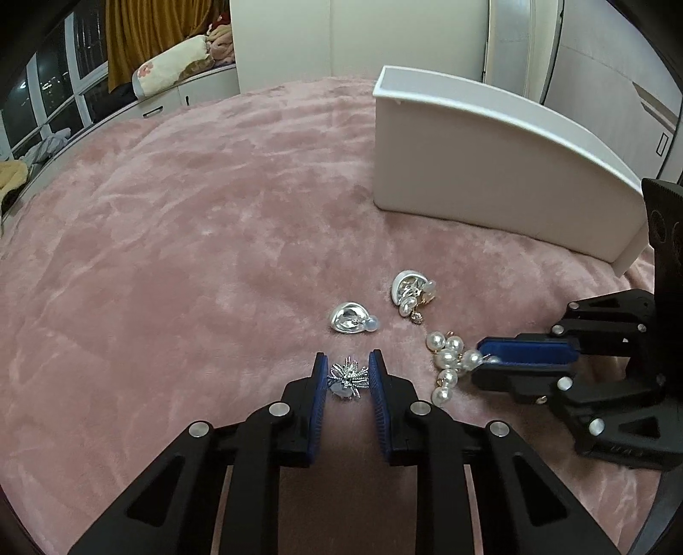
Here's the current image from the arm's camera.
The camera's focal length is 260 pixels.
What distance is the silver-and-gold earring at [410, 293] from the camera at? 15.5 cm
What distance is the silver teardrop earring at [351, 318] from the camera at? 14.5 cm
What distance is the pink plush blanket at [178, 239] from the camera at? 17.2 cm
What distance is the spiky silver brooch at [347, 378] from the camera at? 12.6 cm
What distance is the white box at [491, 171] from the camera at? 14.5 cm
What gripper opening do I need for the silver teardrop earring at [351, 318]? 1.8 cm
